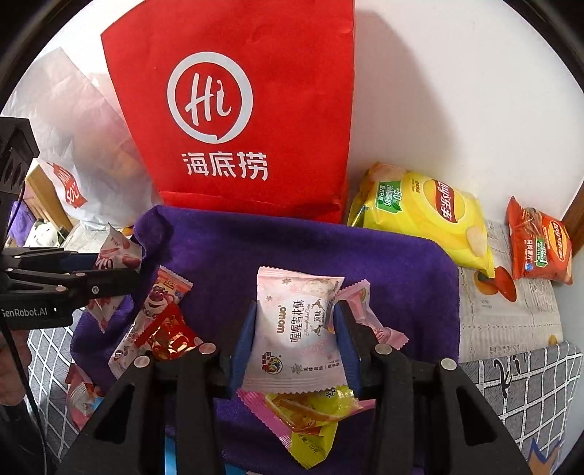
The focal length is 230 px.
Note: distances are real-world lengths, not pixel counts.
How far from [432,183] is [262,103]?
8.27 inches

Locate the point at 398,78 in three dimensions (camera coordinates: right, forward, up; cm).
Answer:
(11.0, 17.4, 18.5)

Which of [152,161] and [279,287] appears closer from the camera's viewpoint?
[279,287]

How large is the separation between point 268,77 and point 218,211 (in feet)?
0.485

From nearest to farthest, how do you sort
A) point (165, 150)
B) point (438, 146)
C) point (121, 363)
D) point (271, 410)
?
point (271, 410)
point (121, 363)
point (165, 150)
point (438, 146)

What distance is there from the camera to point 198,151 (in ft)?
0.598

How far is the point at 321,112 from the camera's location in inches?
5.17

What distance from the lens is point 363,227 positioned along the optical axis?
21.4cm

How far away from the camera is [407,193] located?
21.5 cm

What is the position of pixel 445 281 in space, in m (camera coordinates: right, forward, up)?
(0.129, 0.162, -0.028)

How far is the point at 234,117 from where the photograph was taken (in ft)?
0.489

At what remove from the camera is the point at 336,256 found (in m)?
0.214

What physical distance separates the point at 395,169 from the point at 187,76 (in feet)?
0.794

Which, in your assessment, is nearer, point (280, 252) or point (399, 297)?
point (399, 297)

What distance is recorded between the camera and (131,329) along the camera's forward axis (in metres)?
0.153

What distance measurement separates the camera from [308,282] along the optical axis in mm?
119

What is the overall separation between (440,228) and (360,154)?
136 mm
